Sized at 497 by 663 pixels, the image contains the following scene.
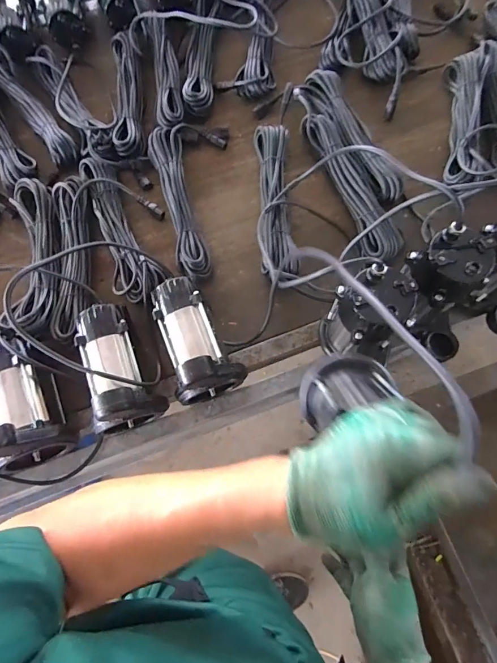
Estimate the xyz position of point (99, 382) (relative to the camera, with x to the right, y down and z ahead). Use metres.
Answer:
(-0.239, 0.081, 0.584)

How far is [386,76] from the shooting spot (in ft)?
2.611

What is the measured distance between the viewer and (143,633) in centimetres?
28.1

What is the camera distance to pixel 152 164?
78.0cm

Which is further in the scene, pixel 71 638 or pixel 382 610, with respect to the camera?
pixel 382 610

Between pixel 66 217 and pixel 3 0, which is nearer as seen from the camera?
pixel 66 217

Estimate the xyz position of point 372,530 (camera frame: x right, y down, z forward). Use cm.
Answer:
(7.6, 12.3, 22.6)

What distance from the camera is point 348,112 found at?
30.67 inches

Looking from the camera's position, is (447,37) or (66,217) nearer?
(66,217)

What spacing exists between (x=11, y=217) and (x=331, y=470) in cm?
82.1

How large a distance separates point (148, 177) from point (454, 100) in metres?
0.682

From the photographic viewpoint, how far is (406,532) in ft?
0.722

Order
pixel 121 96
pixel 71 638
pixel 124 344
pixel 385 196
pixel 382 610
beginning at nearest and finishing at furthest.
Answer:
pixel 71 638
pixel 382 610
pixel 124 344
pixel 385 196
pixel 121 96

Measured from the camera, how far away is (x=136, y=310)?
672mm

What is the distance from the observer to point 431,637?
673mm

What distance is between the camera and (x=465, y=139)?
72.7cm

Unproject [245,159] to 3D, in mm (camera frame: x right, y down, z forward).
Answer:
(-7, -370, 787)

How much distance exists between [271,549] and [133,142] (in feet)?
4.185

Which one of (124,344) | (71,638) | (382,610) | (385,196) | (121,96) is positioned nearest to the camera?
(71,638)

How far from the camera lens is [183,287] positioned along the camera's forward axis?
0.614 metres

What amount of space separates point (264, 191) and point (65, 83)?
0.516 m

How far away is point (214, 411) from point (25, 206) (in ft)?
1.815

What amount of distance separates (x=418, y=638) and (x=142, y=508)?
34.5cm
